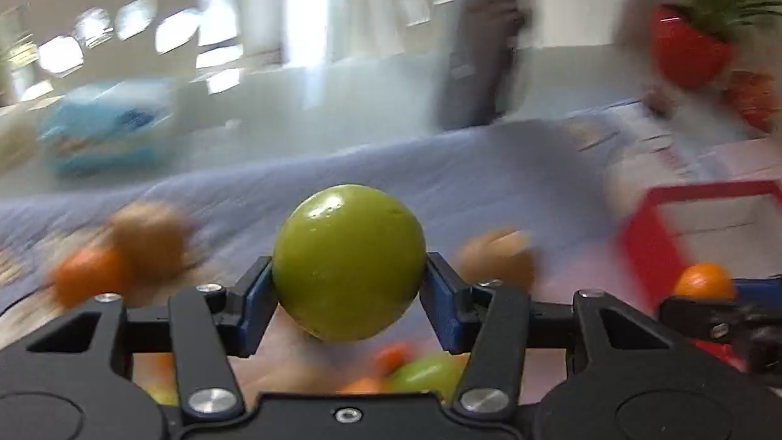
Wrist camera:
Query: Distance of the red-rimmed box at <729, 211> from the lens in inches? Number only.
Result: 13.7
Query: What's the camera's distance to the green apple at <350, 250> in inches? Number only.
Result: 4.7
Query: Hey, how wide's the green apple at <350, 250> in inches? Number only.
Result: 1.8
